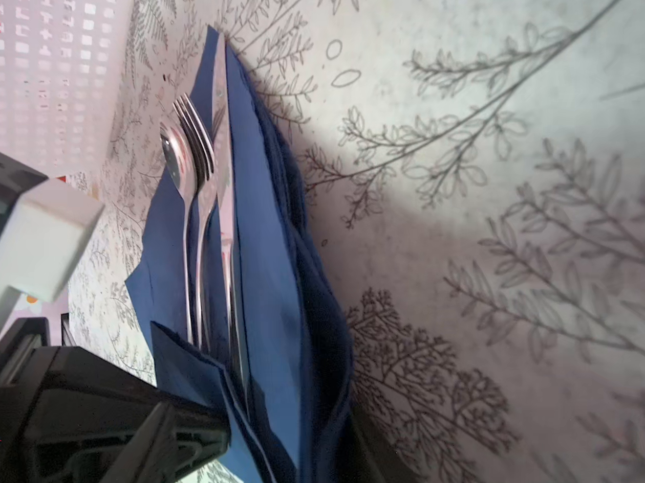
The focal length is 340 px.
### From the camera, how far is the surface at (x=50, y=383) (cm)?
~12.1 cm.

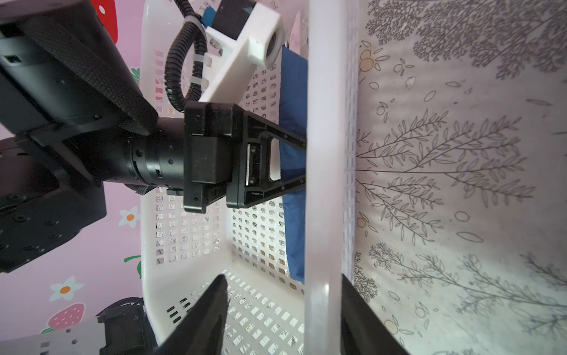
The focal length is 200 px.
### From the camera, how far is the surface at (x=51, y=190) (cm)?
~12.8 cm.

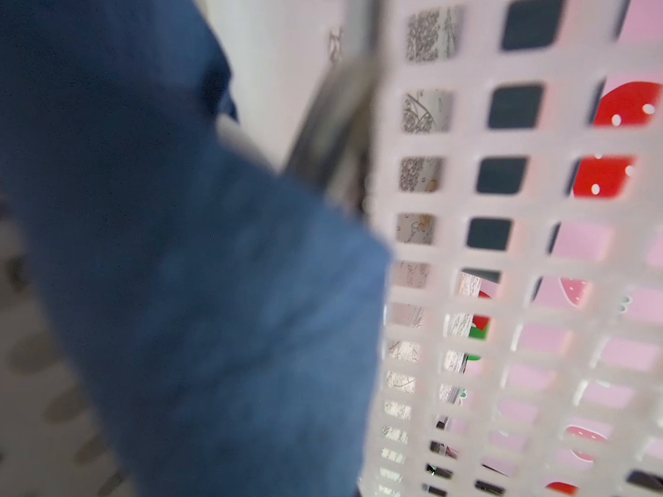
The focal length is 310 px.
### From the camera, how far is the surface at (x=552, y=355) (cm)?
~7.2 cm.

